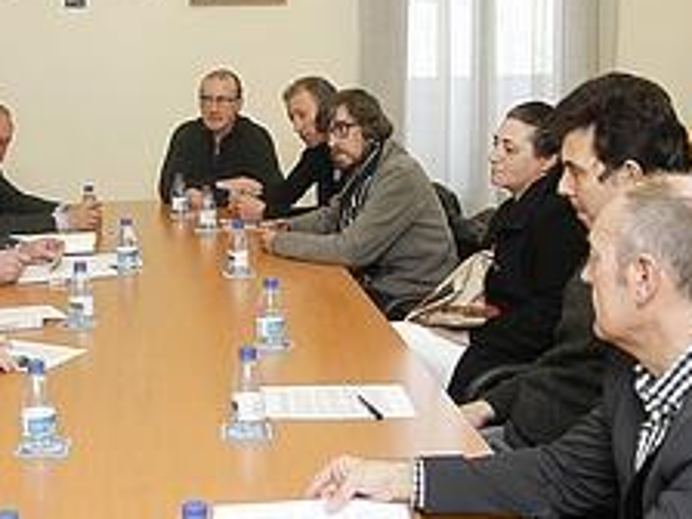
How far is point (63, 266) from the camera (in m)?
4.46
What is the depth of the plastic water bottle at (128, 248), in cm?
464.5
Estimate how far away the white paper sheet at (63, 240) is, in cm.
497.7
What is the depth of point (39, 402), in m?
2.52
